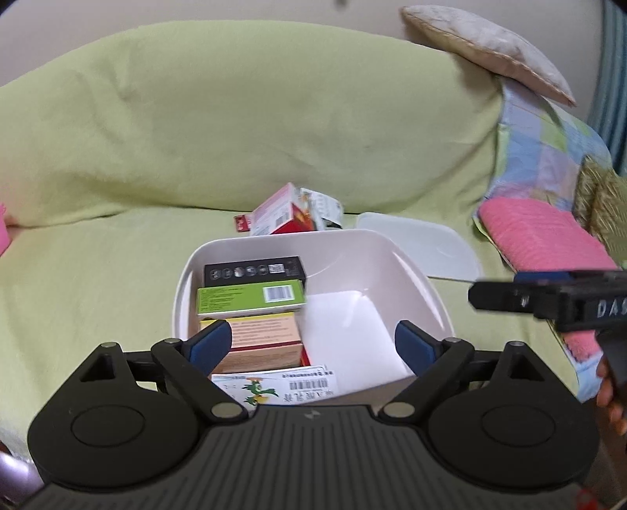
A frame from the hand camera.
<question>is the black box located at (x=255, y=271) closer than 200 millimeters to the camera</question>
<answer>No.</answer>
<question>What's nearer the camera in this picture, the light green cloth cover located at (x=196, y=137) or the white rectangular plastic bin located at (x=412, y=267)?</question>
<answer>white rectangular plastic bin</answer>
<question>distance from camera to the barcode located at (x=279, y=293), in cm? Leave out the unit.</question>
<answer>32.5</answer>
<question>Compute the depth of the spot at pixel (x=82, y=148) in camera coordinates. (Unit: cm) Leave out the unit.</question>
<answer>50.2</answer>
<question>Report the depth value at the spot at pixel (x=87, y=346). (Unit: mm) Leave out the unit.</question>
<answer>331</answer>
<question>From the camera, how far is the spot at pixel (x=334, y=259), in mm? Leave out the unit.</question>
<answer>430</answer>
